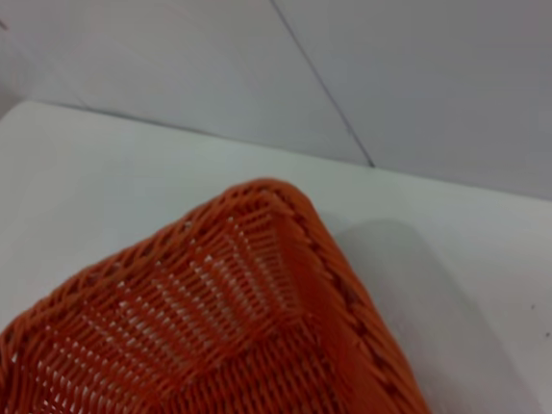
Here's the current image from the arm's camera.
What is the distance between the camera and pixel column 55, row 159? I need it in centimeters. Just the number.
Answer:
70.0
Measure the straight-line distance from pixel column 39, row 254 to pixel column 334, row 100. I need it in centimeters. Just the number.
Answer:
37.0
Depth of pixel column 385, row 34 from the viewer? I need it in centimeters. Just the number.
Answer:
28.3
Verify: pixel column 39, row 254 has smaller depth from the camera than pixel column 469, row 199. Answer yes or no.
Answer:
No
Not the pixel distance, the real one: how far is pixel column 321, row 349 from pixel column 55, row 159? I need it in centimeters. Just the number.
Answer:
47.2
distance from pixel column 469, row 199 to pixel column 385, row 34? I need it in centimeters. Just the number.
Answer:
13.7
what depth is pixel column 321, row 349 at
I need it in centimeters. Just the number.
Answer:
35.3
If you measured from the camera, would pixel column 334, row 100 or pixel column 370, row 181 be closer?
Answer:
pixel column 334, row 100
